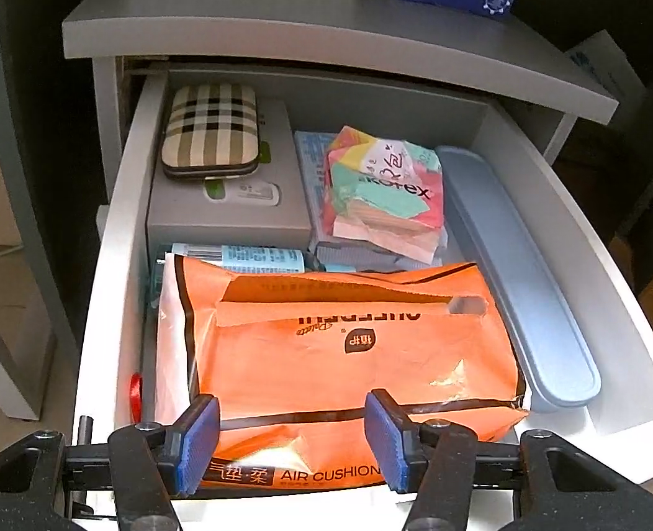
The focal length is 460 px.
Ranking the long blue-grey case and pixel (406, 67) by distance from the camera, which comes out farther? long blue-grey case
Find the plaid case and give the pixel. (213, 131)
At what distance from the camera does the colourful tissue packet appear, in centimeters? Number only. 26.5
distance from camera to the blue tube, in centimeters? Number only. 25.2
